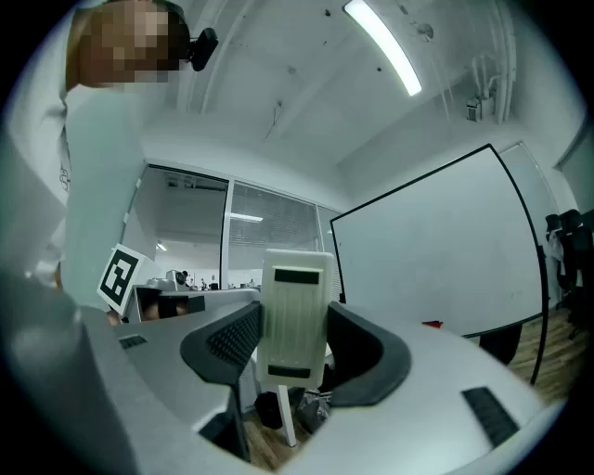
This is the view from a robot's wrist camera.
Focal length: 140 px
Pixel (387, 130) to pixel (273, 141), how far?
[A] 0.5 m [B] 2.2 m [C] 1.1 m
B
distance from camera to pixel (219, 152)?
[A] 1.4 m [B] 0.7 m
A
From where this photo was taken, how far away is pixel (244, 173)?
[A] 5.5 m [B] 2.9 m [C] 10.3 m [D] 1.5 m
D
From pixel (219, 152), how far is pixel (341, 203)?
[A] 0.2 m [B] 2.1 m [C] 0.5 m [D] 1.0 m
B
